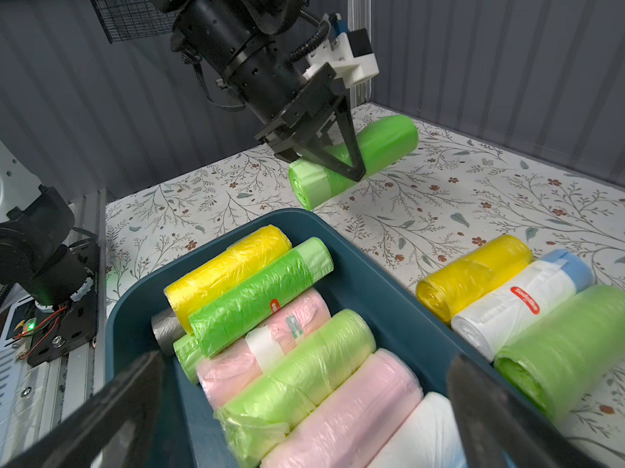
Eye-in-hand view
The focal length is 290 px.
**Hey, is the yellow roll located at 266,244 within 11 centimeters of your fingertips right now?**
No

**Which direction and how far sideways to align the fingertips with the green roll located at 558,358, in cm? No need to be exact.**
20 centimeters to the right

**Please estimate how far the green roll located at 558,358 lies ahead of the gripper tips along its pointing axis. Use cm. No need to be exact.**
9 centimeters

